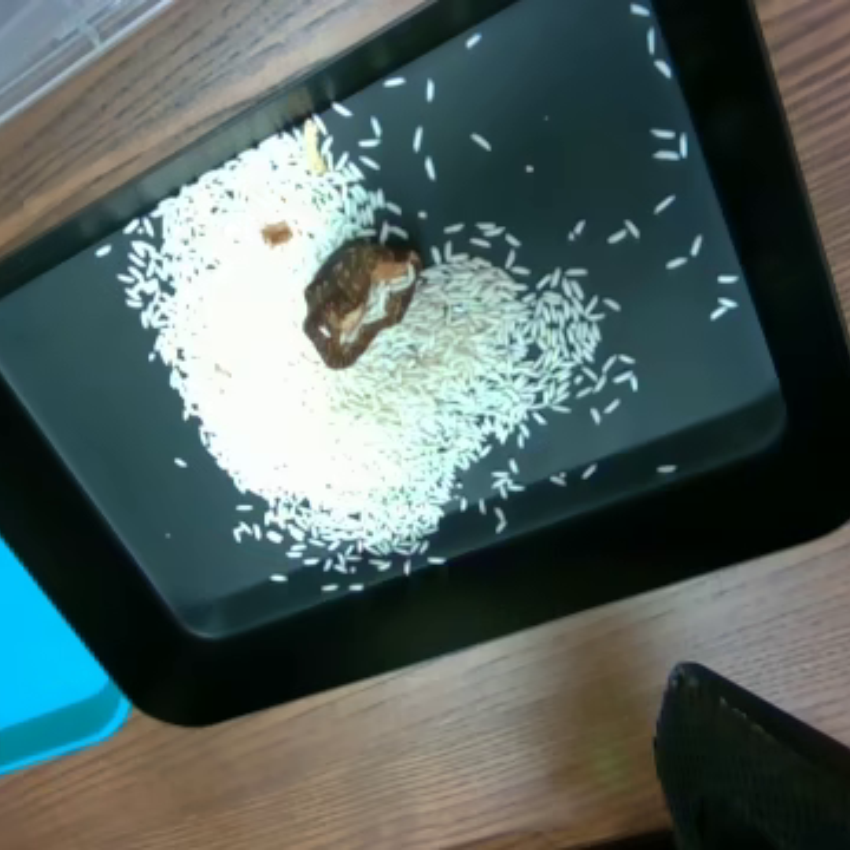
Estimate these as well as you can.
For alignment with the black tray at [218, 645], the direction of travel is left.
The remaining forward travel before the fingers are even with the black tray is 186mm.
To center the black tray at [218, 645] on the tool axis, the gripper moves 44mm to the left and 151mm down.
